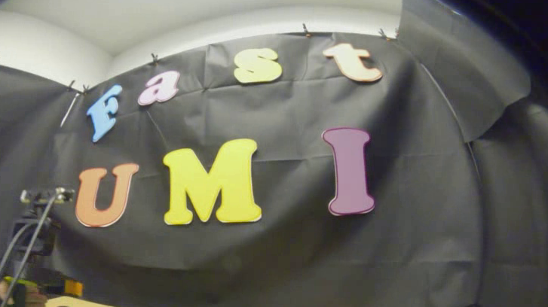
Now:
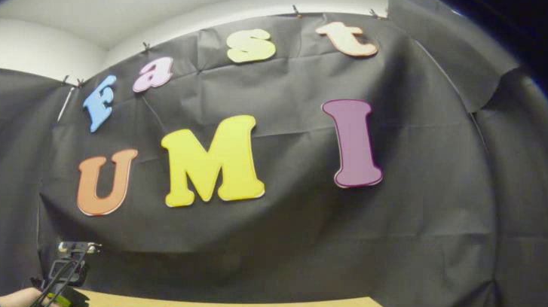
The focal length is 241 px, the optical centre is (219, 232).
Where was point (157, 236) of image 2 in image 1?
[154, 252]
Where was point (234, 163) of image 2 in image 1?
[233, 186]
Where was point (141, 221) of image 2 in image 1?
[139, 236]
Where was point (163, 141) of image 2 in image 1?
[165, 159]
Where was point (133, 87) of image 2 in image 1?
[138, 100]
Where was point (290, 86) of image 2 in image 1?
[293, 111]
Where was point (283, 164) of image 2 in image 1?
[280, 190]
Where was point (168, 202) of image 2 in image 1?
[166, 219]
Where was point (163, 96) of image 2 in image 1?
[167, 112]
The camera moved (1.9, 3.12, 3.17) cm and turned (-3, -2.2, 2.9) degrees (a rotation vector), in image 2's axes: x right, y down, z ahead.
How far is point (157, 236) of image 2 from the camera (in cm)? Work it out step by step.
In image 1: (154, 252)
Lens distortion: small
Corrected for the turn = (154, 252) rotated by (3, 2.2, -2.9) degrees = (165, 242)
Shift in x = 165 - 157 = 8 px, too small to triangulate
Depth by eye ~ 83.4 cm
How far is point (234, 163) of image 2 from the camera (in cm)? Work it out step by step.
In image 1: (233, 186)
Lens distortion: too large to triangulate
Depth by eye ~ 72.9 cm
